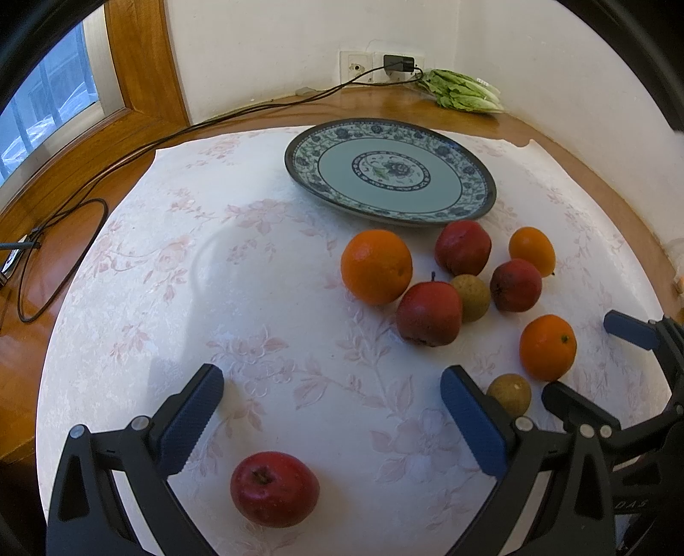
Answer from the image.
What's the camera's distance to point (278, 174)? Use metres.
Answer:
0.205 metres
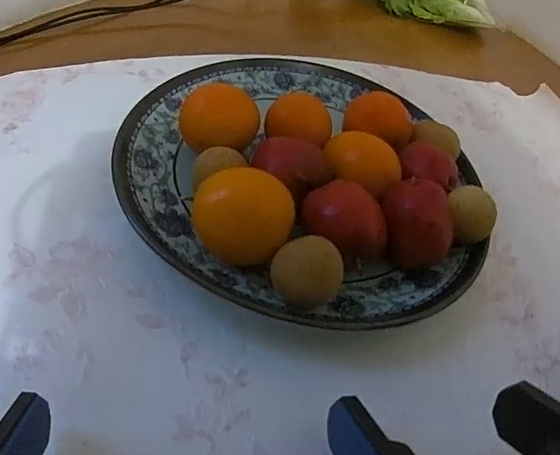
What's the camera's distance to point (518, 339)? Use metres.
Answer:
0.158 metres
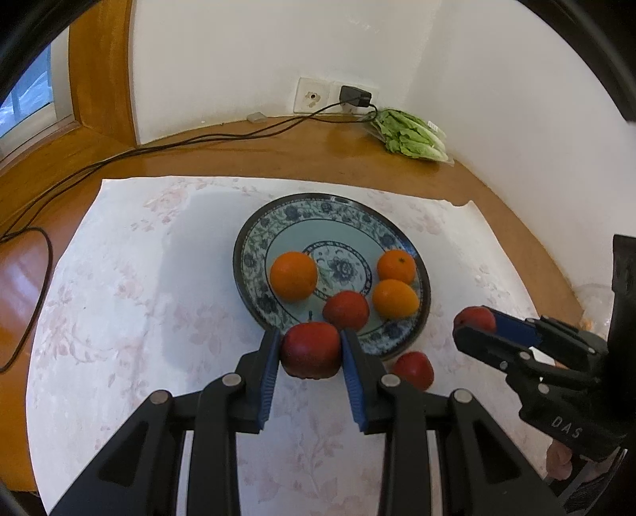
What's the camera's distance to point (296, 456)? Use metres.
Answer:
0.124 metres
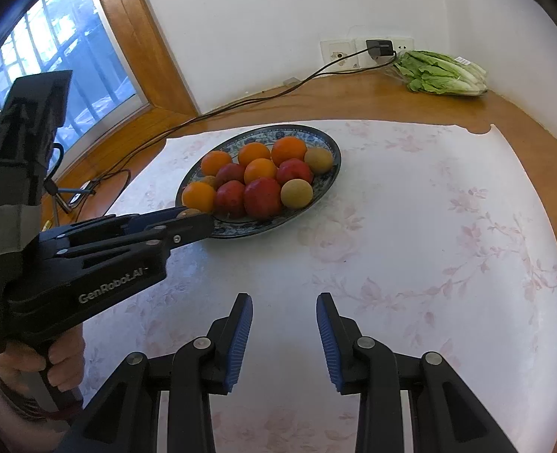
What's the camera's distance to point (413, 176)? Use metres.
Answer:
0.187 metres
